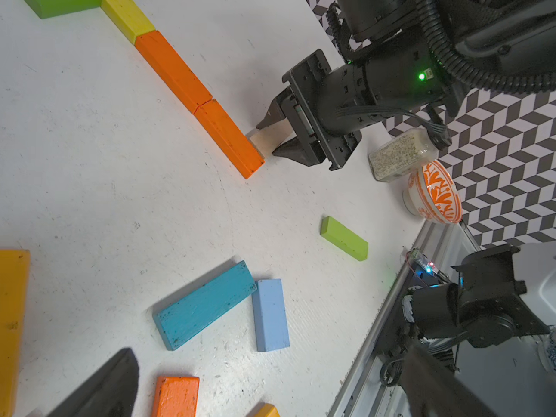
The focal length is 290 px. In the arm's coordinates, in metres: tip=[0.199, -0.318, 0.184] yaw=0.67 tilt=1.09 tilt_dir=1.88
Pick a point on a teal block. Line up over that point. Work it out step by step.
Teal block: at (189, 316)
Spot straight below the gripper: (135, 357)
Error right in the picture ≈ 0.034 m
Error up in the picture ≈ 0.027 m
Picture right, in the arm's axes = (cos(yaw), sin(yaw)) = (cos(0.67), sin(0.67)) = (0.784, 0.621)
Picture up, in the arm's axes = (-sin(yaw), cos(yaw)) = (-0.621, 0.784)
Move = error right · picture right + error up · picture up = 0.034 · (0.784, 0.621) + 0.027 · (-0.621, 0.784) = (0.010, 0.042) m
Target = tip + move = (0.199, -0.318) + (0.010, 0.042) = (0.209, -0.276) m
Length of the move = √(0.010² + 0.042²) = 0.043 m
Lined up already (within 0.02 m)? 0.043 ≥ 0.02, so no
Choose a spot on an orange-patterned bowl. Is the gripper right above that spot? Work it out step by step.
Orange-patterned bowl: at (430, 196)
Spot straight below the gripper: (135, 357)
Error right in the picture ≈ 0.385 m
Error up in the picture ≈ 0.206 m
Picture right, in the arm's axes = (cos(yaw), sin(yaw)) = (cos(0.67), sin(0.67)) = (0.784, 0.621)
Picture up, in the arm's axes = (-sin(yaw), cos(yaw)) = (-0.621, 0.784)
Move = error right · picture right + error up · picture up = 0.385 · (0.784, 0.621) + 0.206 · (-0.621, 0.784) = (0.174, 0.401) m
Target = tip + move = (0.199, -0.318) + (0.174, 0.401) = (0.373, 0.083) m
Length of the move = √(0.174² + 0.401²) = 0.437 m
Lined up (within 0.02 m)? 0.437 ≥ 0.02, so no
